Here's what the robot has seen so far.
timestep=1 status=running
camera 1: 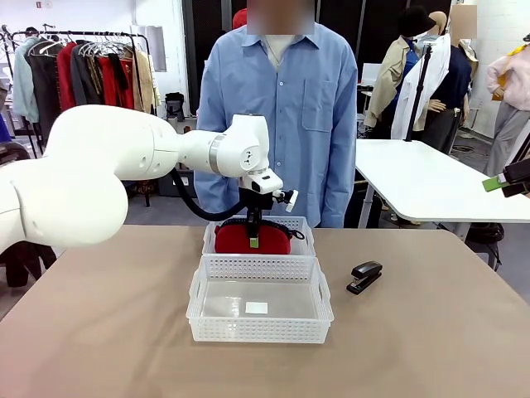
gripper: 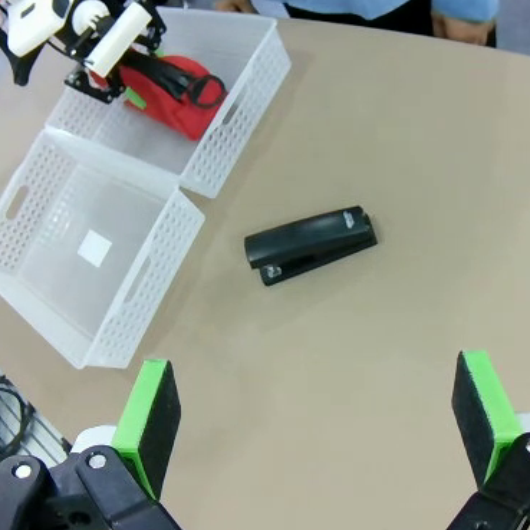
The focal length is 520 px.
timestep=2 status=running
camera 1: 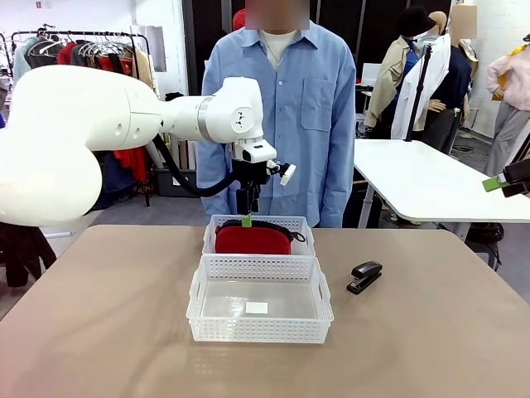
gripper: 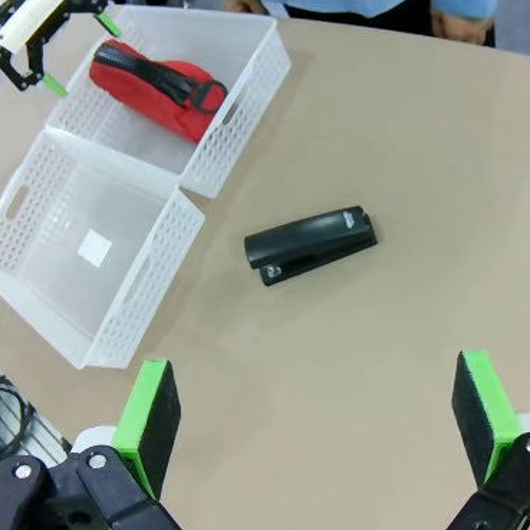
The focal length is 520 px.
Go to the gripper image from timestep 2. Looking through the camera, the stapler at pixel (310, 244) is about 18 inches away.
